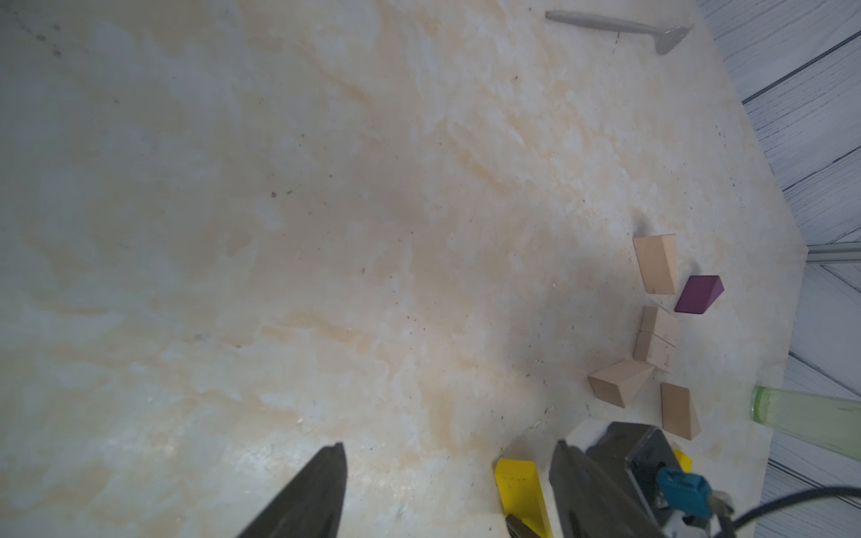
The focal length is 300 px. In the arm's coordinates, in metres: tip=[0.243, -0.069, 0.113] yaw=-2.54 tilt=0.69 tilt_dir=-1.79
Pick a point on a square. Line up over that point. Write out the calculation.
Square: at (654, 342)
Where the gripper would land: (351, 367)
Error right in the picture: about 0.312 m
Error up in the picture: about -0.015 m, ignoring height (the point only appears above the landing spot because of the viewpoint)
Picture right, in the arm's axes = (cos(yaw), sin(yaw)) = (cos(-2.54), sin(-2.54)) = (-0.824, -0.566)
Picture up, in the arm's axes = (-sin(yaw), cos(yaw)) = (0.566, -0.824)
Move = error right * picture right + error up * picture up = 0.312 * (-0.824, -0.566) + (-0.015) * (0.566, -0.824) = (-0.266, -0.164) m
Target = tip + move = (0.243, -0.069) + (-0.266, -0.164) = (-0.023, -0.233) m
Distance to move = sqrt((-0.266)^2 + (-0.164)^2) = 0.312 m
Lined up already (within 0.02 m)? 0.312 >= 0.02, so no
